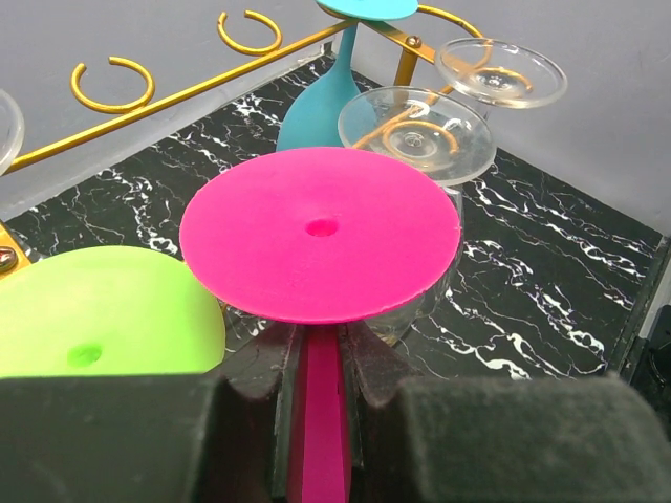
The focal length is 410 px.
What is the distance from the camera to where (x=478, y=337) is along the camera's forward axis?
499mm

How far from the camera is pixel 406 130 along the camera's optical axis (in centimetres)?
18.4

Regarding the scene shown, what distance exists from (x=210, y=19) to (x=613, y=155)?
0.675 metres

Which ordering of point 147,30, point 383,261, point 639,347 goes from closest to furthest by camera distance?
point 383,261, point 639,347, point 147,30

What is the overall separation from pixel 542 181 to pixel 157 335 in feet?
2.337

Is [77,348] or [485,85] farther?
[485,85]

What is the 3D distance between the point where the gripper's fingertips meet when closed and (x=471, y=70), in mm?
157

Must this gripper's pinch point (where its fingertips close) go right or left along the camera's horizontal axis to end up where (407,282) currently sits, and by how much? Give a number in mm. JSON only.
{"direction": "right", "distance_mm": 21}

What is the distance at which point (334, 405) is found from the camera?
10.9 centimetres

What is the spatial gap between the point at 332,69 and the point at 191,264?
0.231 meters

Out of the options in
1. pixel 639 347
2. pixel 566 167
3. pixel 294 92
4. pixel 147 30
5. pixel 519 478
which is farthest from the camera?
pixel 294 92

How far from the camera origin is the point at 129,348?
11.3cm

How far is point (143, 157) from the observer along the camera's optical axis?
63.5cm

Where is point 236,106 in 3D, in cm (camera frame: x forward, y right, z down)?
(73.3, -16.3, -26.5)

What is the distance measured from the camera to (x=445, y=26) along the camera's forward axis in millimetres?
713

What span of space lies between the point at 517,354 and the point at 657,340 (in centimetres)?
18.4

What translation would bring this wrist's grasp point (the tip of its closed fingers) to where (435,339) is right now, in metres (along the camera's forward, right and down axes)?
(0.343, 0.131, 0.083)

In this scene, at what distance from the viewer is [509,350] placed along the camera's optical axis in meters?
0.492

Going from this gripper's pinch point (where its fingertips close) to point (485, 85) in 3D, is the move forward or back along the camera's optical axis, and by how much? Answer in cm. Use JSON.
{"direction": "forward", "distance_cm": 6.3}

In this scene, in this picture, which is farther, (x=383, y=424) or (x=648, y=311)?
(x=648, y=311)

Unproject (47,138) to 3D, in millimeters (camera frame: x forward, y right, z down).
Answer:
(547, -377, -156)

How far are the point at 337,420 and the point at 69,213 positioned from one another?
583mm

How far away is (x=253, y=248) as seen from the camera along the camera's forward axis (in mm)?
109

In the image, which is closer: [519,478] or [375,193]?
[519,478]

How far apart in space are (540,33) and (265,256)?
704mm

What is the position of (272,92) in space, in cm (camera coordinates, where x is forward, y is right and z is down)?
(76.7, -10.4, -30.2)

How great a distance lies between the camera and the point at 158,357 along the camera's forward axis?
11.2 centimetres
